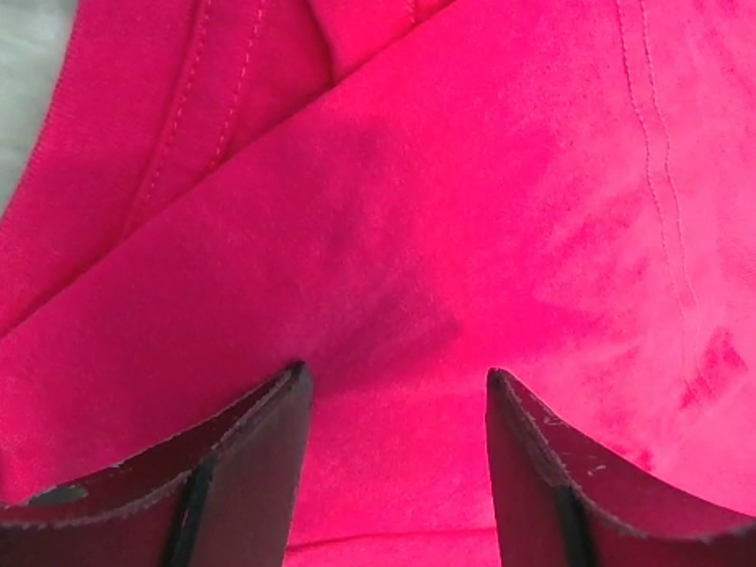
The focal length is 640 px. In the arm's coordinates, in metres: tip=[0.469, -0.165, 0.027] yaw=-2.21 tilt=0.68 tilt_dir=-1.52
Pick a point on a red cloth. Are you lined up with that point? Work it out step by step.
Red cloth: at (551, 154)
Spot straight below the gripper: (381, 370)
Offset right in the picture ~ 0.047 m
Offset up in the picture ~ 0.045 m
Picture right, in the arm's axes = (cos(yaw), sin(yaw)) = (cos(-2.21), sin(-2.21)) = (-0.597, -0.803)
Picture up, in the arm's axes = (-sin(yaw), cos(yaw)) = (0.803, -0.597)
Move = offset right * picture right + offset up * picture up = 0.047 * (-0.597, -0.803) + 0.045 * (0.803, -0.597) = (0.008, -0.065) m
Goal = tip + move = (0.469, -0.165) + (0.008, -0.065) = (0.477, -0.230) m
Distance to move = sqrt(0.008**2 + (-0.065)**2) = 0.065 m
Lined up (within 0.02 m)? 0.065 >= 0.02, so no
